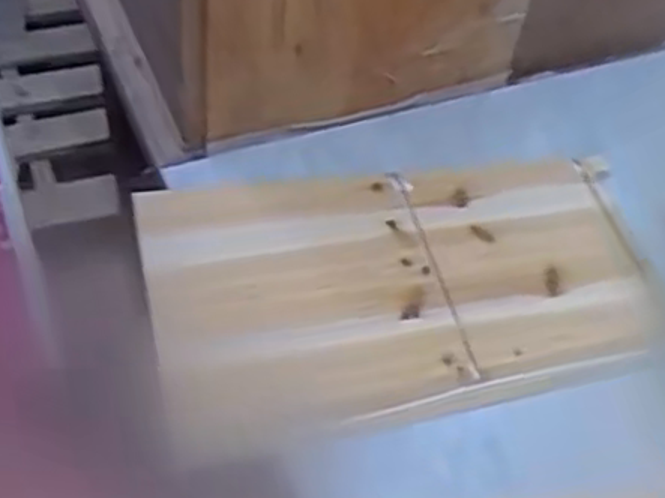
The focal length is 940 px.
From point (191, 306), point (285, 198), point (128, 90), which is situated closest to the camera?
point (191, 306)

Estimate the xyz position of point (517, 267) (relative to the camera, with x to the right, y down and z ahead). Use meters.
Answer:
(0.132, 0.013, 0.683)

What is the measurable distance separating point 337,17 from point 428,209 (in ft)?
0.55

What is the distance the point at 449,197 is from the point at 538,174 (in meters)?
0.08

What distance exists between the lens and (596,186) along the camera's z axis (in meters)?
0.76

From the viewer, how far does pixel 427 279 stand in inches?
26.32

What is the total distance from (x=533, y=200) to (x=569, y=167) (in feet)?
0.17

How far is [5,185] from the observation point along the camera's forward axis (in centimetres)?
110.6

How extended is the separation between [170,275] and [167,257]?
0.02 m

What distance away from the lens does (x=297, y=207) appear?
710 millimetres

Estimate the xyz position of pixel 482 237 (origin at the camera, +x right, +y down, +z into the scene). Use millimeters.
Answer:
(110, -8, 701)

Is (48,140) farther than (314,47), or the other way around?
(48,140)

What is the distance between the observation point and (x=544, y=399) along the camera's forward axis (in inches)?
25.12

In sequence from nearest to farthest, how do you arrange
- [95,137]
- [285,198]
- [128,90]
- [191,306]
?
[191,306] → [285,198] → [128,90] → [95,137]

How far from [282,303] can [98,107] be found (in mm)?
1113

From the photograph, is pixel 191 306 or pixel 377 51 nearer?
pixel 191 306

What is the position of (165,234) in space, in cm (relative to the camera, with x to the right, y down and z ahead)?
(-12.1, -1.0, 67.8)

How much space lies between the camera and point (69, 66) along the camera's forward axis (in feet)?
5.57

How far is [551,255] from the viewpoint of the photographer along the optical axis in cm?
69.1

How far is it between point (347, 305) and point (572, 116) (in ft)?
1.08

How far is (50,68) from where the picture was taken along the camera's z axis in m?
1.72

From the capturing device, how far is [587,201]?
73.9cm

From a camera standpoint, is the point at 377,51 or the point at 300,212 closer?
the point at 300,212
